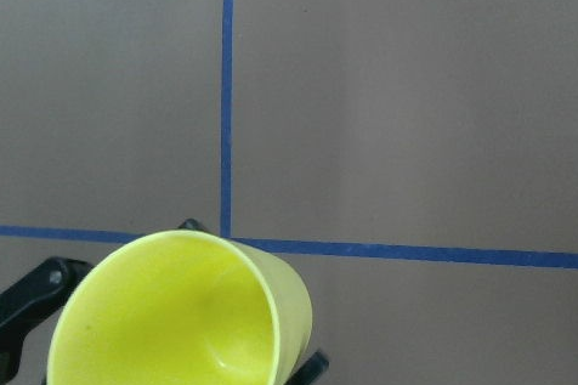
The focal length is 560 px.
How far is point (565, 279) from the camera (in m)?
0.36
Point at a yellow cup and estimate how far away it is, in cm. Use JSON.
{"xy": [191, 320], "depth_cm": 23.7}
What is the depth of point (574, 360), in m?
0.35
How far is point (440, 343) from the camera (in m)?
0.38
